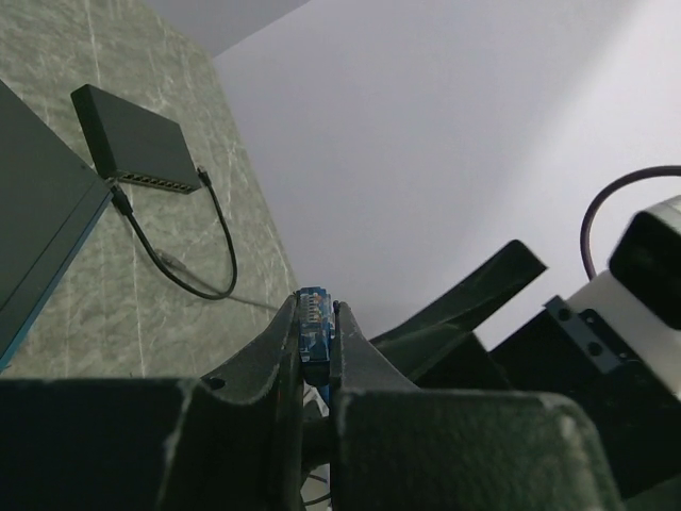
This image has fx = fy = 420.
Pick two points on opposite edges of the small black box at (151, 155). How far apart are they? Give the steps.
Actual size ≈ 15.6 cm
Edge pixels: (82, 125), (195, 174)
Size in pixels = √((195 - 82)² + (174 - 125)²) = 123 px
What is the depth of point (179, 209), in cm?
55.7
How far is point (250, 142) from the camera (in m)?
0.892
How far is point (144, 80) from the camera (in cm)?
59.5
